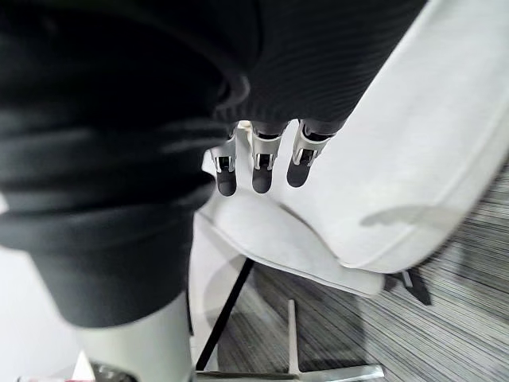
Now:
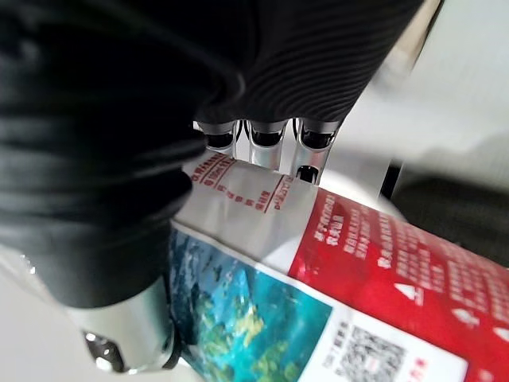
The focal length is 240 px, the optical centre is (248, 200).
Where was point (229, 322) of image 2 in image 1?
out of view
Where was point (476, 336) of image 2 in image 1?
out of view
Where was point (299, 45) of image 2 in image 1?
on the gripper
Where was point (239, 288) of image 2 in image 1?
out of view
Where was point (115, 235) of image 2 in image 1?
on the gripper
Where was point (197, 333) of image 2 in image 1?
out of view
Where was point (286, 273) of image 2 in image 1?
out of view
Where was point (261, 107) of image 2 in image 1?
on the gripper
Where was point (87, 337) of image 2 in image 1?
on the gripper
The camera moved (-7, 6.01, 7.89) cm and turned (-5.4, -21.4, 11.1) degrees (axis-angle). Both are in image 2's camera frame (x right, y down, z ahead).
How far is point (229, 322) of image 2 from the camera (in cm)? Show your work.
Same point in image 1: out of view, so can't triangulate
Estimated depth ≈ 6.9 cm
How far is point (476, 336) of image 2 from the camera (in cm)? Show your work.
Same point in image 1: out of view, so can't triangulate
Estimated depth ≈ 6.2 cm
